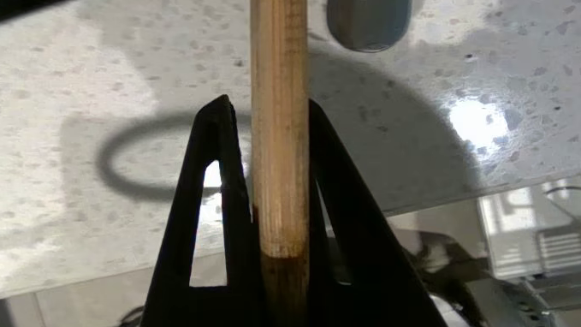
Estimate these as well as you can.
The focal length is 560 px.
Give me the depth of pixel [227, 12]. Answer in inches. 7.4 inches
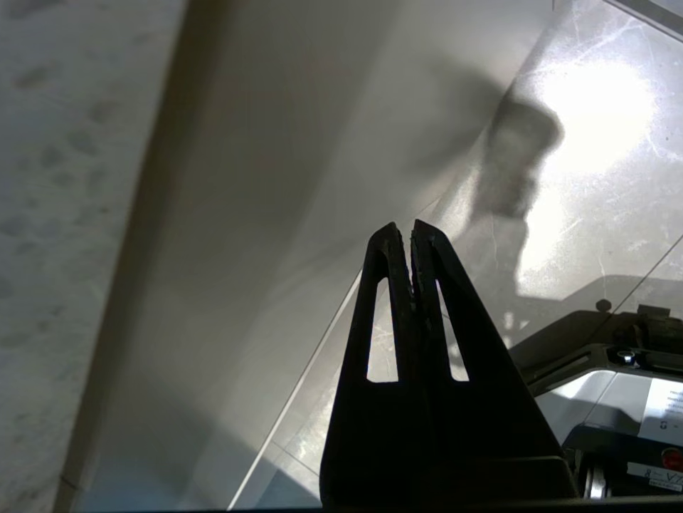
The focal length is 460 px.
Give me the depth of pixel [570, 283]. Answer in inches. 33.5 inches
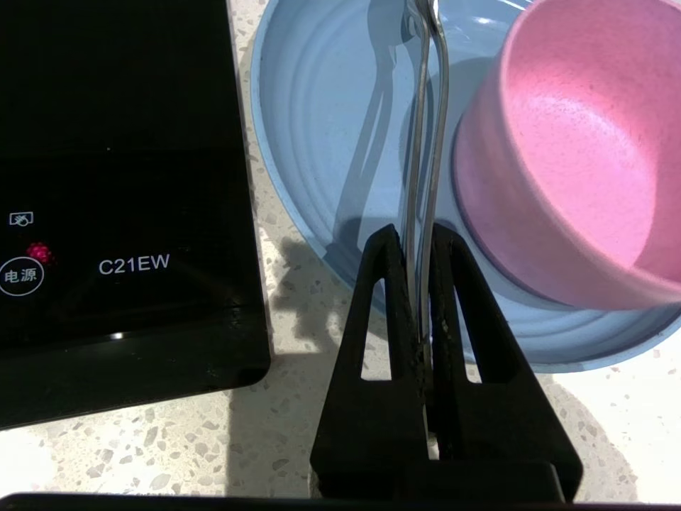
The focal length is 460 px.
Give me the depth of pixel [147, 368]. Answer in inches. 5.8 inches
